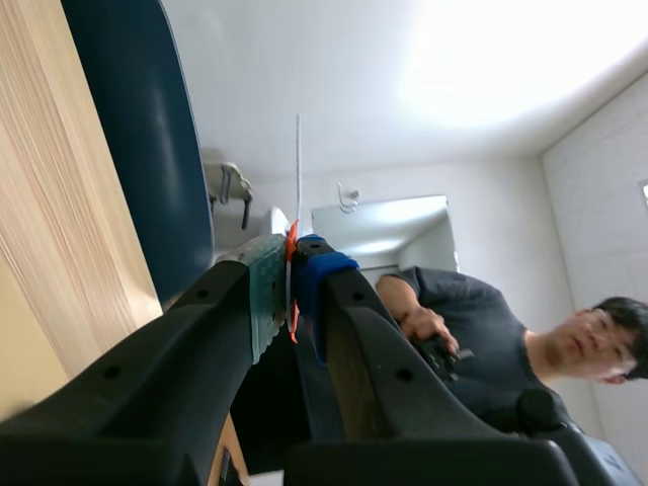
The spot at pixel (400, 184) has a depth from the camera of 2.65 m.
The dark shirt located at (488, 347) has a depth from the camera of 0.98 m.
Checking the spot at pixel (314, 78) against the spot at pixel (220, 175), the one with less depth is the spot at pixel (314, 78).
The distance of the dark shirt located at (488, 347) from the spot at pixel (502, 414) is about 0.16 m.
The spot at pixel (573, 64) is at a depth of 1.71 m.
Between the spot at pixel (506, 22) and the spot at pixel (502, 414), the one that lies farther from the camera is the spot at pixel (506, 22).
